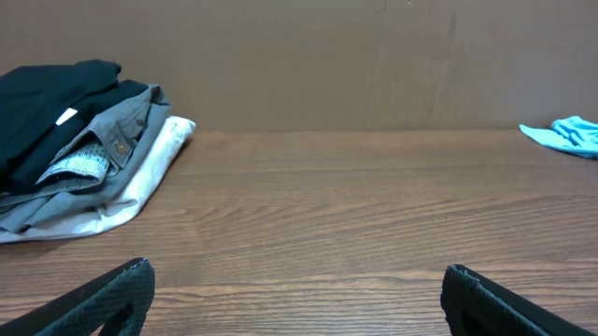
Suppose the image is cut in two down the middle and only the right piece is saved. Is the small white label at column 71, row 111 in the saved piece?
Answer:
no
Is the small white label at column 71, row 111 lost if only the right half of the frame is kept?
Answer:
yes
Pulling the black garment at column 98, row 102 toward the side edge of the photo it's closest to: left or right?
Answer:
left
